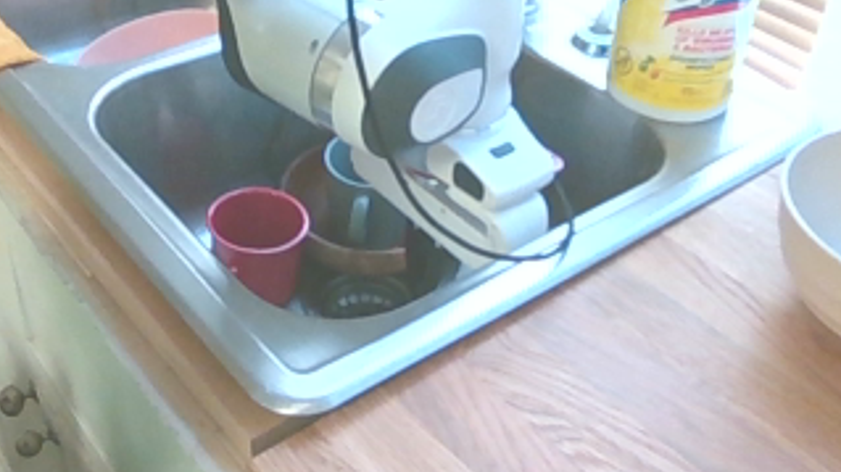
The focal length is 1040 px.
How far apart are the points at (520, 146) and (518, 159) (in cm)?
1.4
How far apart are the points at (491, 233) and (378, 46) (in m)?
0.193
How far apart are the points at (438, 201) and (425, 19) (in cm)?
19.4
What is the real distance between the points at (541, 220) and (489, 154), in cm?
6.3
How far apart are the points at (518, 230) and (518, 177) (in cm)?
3.9
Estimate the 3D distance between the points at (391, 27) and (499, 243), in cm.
19.2
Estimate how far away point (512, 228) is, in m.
0.741
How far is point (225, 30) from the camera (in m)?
0.710
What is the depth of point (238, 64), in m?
0.717
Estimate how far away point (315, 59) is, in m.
0.667
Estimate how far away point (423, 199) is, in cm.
82.5
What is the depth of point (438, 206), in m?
0.810
